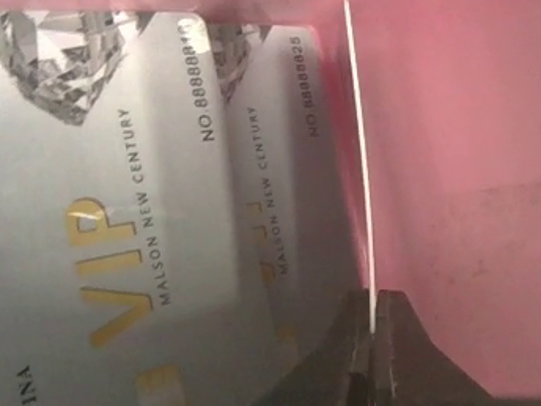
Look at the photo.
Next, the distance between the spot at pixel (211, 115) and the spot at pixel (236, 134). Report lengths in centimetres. 0.7 centimetres.
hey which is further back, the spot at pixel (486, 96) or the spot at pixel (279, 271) The spot at pixel (279, 271).
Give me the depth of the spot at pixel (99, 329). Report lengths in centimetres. 13.1 centimetres.
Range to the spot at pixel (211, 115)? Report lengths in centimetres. 14.7 centimetres.
